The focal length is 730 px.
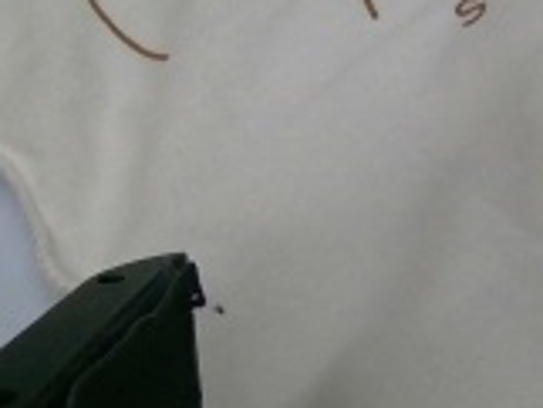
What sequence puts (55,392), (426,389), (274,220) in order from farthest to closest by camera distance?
(274,220) → (426,389) → (55,392)

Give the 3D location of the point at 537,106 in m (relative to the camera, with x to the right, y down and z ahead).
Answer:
(0.050, -0.019, 0.135)

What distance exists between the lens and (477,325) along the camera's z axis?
0.12 meters

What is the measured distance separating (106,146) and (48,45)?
0.03 meters

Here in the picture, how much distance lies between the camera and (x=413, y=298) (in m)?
0.12

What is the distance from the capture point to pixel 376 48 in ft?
0.48

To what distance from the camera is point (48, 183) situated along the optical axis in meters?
0.15

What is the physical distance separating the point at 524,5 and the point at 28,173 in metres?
0.10

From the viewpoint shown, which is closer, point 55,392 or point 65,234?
point 55,392

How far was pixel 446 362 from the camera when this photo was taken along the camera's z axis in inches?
4.52

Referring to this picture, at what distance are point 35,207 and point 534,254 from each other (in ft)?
0.29

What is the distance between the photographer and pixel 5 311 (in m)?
0.14

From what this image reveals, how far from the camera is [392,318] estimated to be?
0.12m

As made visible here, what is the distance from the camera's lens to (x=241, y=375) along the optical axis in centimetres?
12.1

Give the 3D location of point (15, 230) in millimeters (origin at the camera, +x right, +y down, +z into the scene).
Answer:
(-44, 5, 144)

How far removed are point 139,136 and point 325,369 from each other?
0.06m

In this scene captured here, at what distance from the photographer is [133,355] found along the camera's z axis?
0.08 meters

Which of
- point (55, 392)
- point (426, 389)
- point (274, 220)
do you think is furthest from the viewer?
point (274, 220)

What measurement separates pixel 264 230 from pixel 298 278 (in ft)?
0.04

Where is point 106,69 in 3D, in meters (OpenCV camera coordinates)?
(-0.031, -0.026, 0.157)

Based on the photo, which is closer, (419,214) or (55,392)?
(55,392)

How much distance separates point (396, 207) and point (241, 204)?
28 mm

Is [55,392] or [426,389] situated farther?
[426,389]
